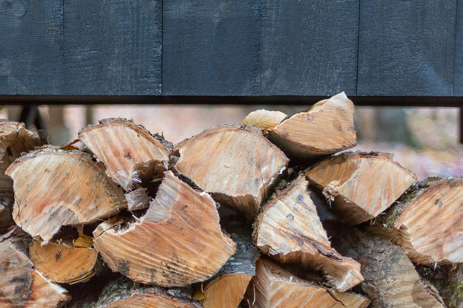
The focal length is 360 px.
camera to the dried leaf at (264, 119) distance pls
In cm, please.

around 52.1 cm

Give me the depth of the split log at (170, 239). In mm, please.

around 420 mm

